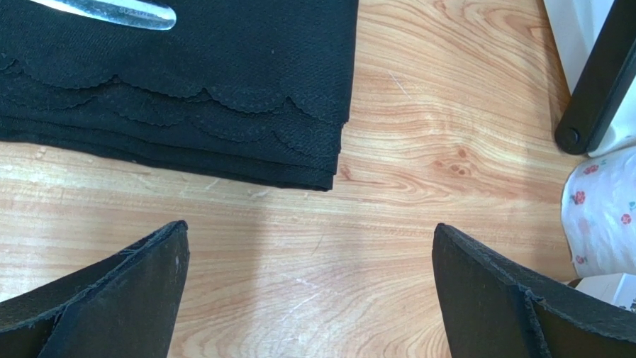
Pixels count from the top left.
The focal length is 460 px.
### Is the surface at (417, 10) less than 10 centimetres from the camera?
No.

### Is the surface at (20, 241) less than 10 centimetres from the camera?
No.

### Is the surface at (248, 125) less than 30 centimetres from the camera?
Yes.

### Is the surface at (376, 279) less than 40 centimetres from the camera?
Yes.

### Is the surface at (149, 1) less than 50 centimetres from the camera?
Yes.

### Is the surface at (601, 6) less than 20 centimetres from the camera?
No.

